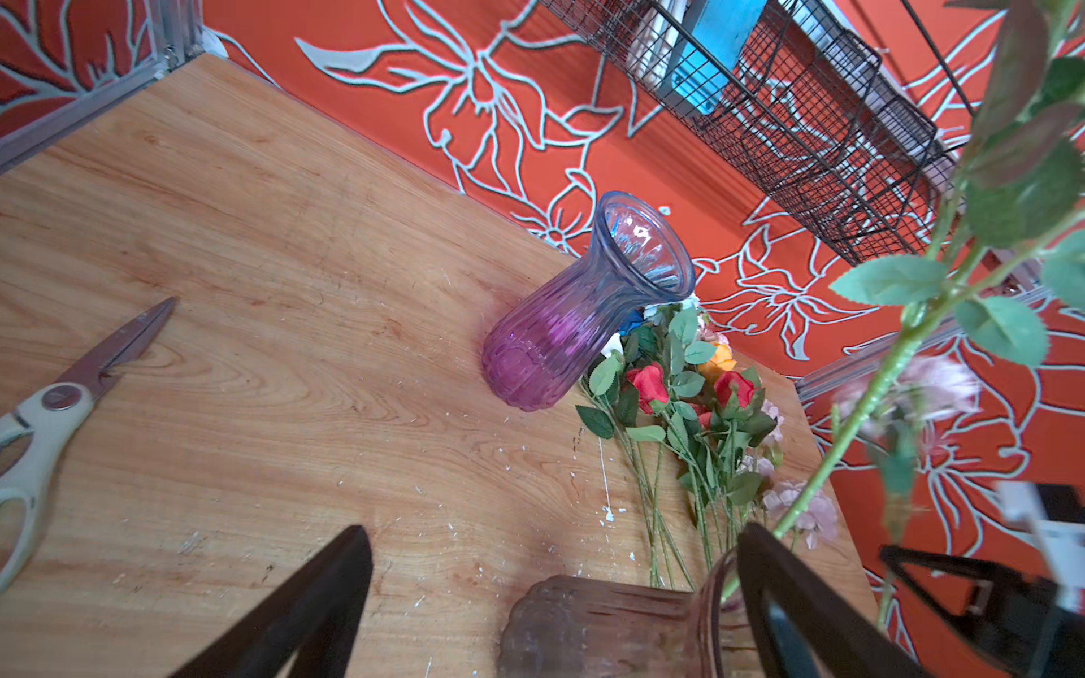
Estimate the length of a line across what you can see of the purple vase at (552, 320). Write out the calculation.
Actual size: about 22.4 cm
Endpoints: (485, 375), (669, 226)
Apparent size = sqrt((669 - 485)^2 + (375 - 226)^2) = 237 px
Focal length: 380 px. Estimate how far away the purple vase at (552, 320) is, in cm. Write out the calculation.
Depth = focal length * actual size / apparent size = 380 * 22.4 / 237 = 35.9 cm
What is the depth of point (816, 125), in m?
0.484
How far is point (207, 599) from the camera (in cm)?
23.2
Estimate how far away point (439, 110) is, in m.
0.498
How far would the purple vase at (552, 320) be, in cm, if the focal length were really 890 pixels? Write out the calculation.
Depth = focal length * actual size / apparent size = 890 * 22.4 / 237 = 84.1 cm
